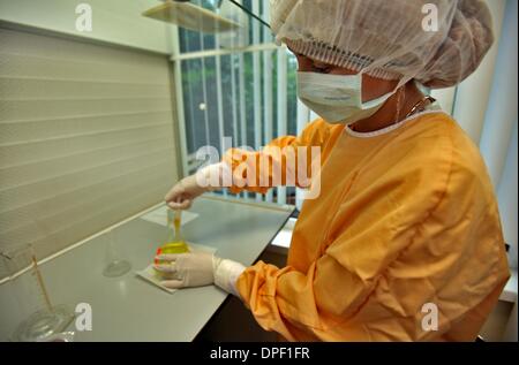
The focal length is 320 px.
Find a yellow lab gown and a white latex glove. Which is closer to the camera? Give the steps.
Yellow lab gown: at (385, 238), depth ≈ 43.2 cm
White latex glove: at (198, 271), depth ≈ 60.0 cm
Comparison: 43.2 < 60.0
Closer: yellow lab gown
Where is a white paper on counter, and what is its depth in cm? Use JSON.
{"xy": [157, 278], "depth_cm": 62.0}
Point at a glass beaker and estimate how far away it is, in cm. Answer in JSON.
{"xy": [114, 259], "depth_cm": 68.1}
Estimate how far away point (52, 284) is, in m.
0.609
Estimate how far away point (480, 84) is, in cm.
78.9
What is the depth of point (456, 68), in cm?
49.0
